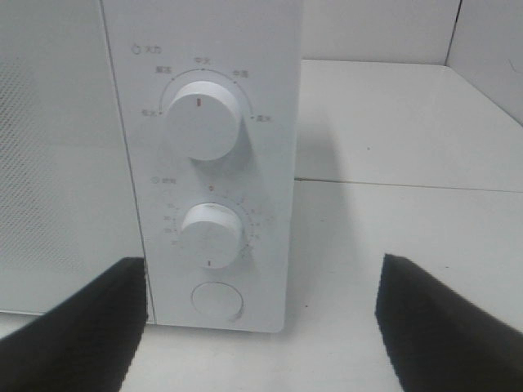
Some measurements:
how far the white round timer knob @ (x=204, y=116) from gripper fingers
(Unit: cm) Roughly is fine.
10 cm, roughly.
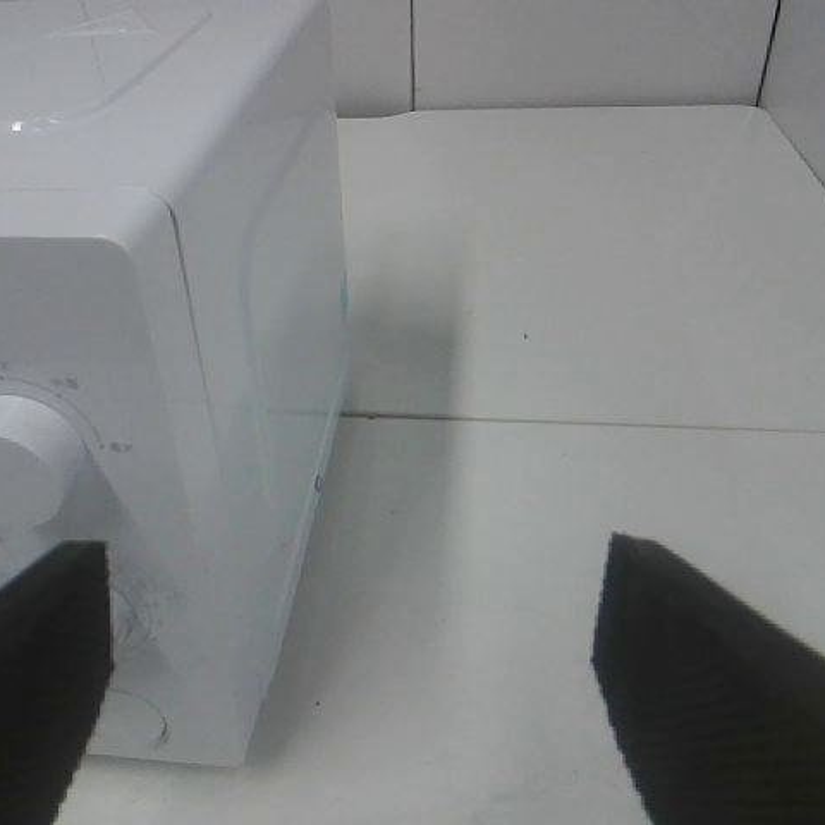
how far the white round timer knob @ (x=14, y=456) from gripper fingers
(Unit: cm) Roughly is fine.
16 cm, roughly.
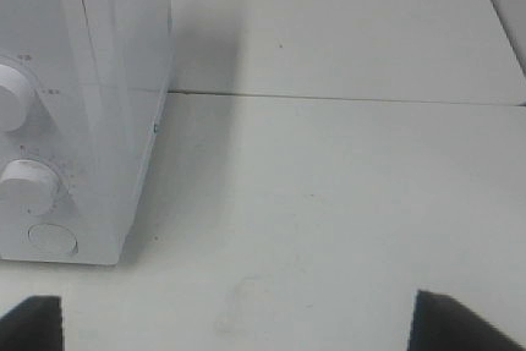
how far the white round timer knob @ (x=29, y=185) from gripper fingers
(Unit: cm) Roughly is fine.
30 cm, roughly.
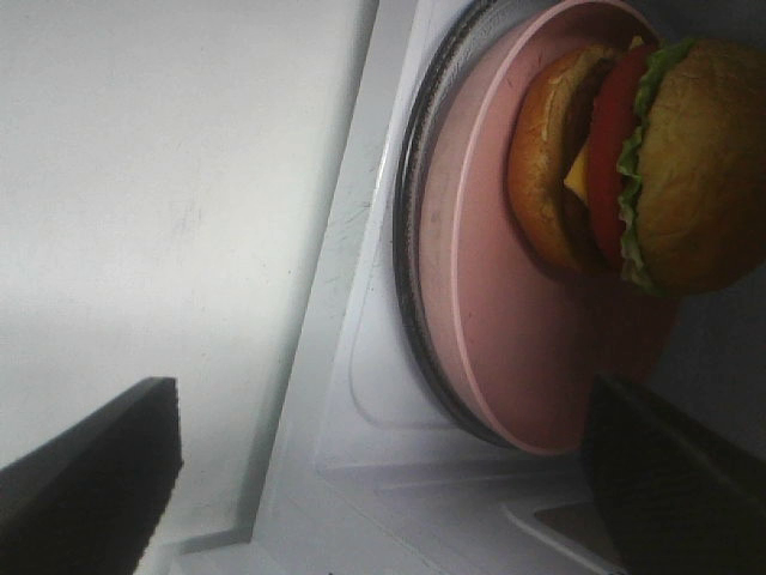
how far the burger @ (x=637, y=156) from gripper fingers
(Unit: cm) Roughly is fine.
17 cm, roughly.
